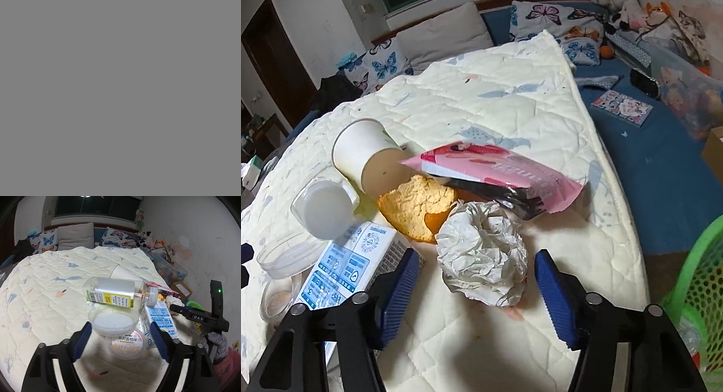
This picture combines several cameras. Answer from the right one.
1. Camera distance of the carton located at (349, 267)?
4.7 inches.
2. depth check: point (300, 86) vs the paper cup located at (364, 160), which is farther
Point (300, 86).
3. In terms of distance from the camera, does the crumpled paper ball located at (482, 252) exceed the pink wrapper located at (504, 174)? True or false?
False.
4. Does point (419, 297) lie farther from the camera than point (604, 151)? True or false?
False.
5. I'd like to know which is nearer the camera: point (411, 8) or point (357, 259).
Point (357, 259).
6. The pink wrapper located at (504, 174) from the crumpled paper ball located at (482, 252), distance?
1.9 inches.
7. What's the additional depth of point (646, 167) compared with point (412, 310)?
14.4 inches.
